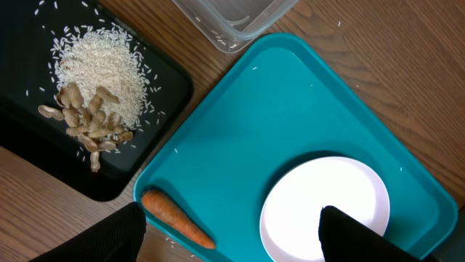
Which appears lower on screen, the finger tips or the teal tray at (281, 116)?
the finger tips
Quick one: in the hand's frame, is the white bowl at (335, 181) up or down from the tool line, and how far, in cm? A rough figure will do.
down 14 centimetres
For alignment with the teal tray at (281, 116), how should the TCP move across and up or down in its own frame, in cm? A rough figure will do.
right 6 centimetres, down 5 centimetres
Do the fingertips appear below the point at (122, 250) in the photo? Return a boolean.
false
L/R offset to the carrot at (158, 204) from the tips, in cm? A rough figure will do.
left 9 centimetres
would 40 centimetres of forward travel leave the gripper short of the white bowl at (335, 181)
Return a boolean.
false
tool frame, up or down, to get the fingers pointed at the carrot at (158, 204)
down
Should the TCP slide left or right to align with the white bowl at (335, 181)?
right
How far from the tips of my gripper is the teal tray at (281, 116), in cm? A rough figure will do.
23 centimetres
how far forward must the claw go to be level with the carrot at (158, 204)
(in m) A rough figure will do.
0.16 metres
